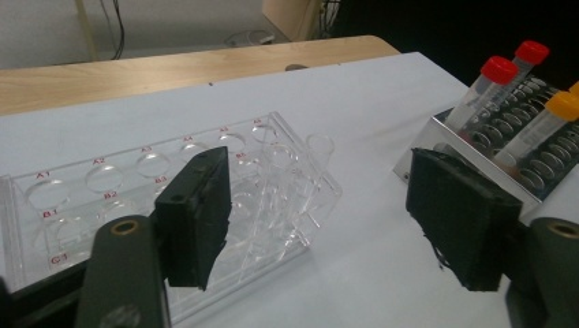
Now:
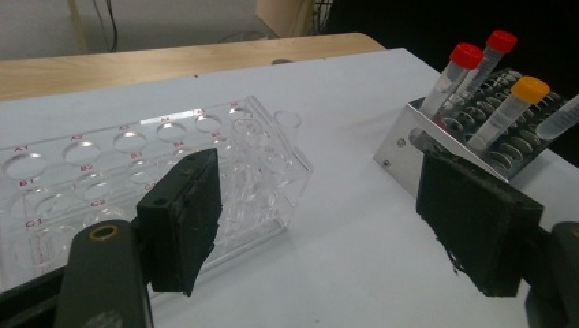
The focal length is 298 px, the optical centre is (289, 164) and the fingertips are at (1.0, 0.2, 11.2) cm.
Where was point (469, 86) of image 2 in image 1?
[494, 97]
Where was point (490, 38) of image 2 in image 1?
[520, 49]
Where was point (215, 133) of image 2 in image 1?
[239, 153]
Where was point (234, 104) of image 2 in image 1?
[257, 121]
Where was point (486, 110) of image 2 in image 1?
[513, 122]
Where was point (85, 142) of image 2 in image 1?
[107, 166]
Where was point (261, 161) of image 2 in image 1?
[288, 184]
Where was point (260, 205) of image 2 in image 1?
[285, 227]
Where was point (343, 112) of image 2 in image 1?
[361, 122]
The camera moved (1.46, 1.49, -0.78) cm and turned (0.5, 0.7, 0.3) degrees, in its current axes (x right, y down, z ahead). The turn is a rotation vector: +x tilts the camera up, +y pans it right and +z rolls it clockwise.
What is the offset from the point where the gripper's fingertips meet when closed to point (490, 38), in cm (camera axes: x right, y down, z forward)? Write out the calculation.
In image 1: (520, 49)
Lens distortion: small
Without the rotation = (520, 49) rotated by (-0.5, -0.7, -0.3) degrees = (513, 52)
Disparity in x = 513 - 490 = 23 px
Pixels from centre = 513 - 289 = 224 px
Depth = (focal length × move right - pixels from centre × move ahead) / disparity = (298 × 1.46 - 224 × (-0.78)) / 23 = (435.08 - (-174.72)) / 23 = 609.8 / 23 = 26.5 cm
Right of the camera ≈ 18.2 cm
Down from the camera ≈ -11.3 cm
From the fingertips = (right, down, depth) - fingertips = (18.2, -11.3, 26.5) - (1.0, 0.2, 11.2) = (17.2, -11.5, 15.3) cm
If I closed now, would that point be between the fingertips? no
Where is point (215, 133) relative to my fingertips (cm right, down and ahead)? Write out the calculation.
In image 1: (239, 153)
Lens distortion: small
Without the rotation = (239, 153) rotated by (-0.5, -0.7, -0.3) degrees = (235, 156)
Disparity in y = 156 - 133 = 23 px
Pixels from centre = 156 - 164 = -8 px
Depth = (focal length × move down - pixels from centre × move ahead) / disparity = (298 × 1.49 - (-8) × (-0.78)) / 23 = (444.02 - 6.24) / 23 = 437.78 / 23 = 19.0 cm
Right of the camera = (x - centre x) × depth / focal length = (215 - 289) × 19.0 / 298 = -4.7 cm
Down from the camera = (y - centre y) × depth / focal length = (133 - 164) × 19.0 / 298 = -2.0 cm
From the fingertips = (right, down, depth) - fingertips = (-4.7, -2.0, 19.0) - (1.0, 0.2, 11.2) = (-5.7, -2.2, 7.8) cm
If I closed now, would that point be between the fingertips? no
